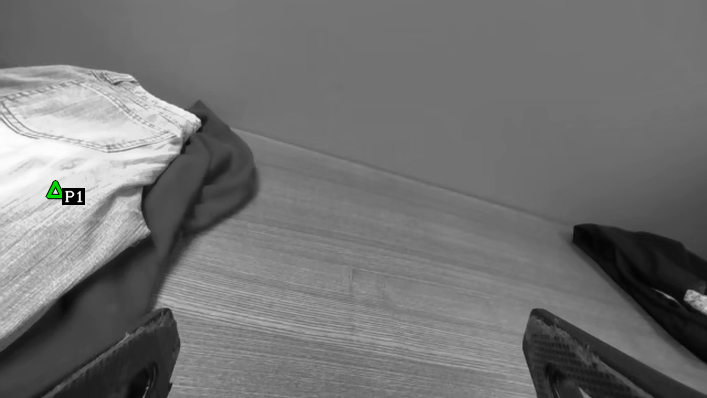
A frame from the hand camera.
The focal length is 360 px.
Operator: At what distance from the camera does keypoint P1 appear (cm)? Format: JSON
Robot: {"result_cm": 26.8}
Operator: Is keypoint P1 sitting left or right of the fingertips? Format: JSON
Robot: {"result": "left"}
